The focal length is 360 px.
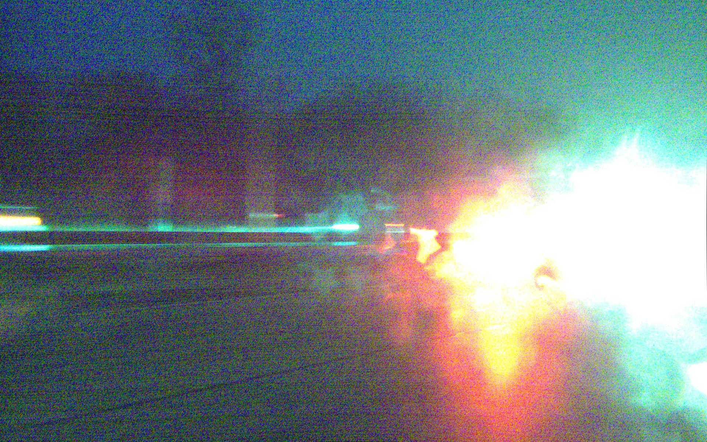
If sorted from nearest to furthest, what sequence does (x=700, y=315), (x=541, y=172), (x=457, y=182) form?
(x=700, y=315)
(x=541, y=172)
(x=457, y=182)

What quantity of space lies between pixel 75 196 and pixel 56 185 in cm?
99

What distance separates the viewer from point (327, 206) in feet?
107

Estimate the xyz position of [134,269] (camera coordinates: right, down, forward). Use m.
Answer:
(-4.62, 0.91, 7.54)

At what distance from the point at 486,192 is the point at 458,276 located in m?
7.08

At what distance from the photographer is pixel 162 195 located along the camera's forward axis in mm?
23932

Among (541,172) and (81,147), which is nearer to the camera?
(81,147)

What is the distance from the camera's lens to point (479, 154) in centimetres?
1345

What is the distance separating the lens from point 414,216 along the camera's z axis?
3396 cm

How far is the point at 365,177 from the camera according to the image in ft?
120

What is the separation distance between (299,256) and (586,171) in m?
38.3

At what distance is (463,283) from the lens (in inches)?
292

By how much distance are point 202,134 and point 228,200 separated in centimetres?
602

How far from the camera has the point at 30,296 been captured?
644 cm

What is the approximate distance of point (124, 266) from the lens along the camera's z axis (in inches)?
297

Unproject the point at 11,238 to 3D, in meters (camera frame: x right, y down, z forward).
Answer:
(-6.45, 0.27, 6.77)

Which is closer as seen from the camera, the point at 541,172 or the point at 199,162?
the point at 199,162

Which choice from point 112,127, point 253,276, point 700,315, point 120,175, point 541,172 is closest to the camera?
point 700,315

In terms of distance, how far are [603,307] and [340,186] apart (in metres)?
29.7

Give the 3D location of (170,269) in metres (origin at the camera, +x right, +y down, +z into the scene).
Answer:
(-3.99, 0.95, 7.78)

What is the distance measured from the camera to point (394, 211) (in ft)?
109

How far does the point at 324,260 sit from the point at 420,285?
276 cm
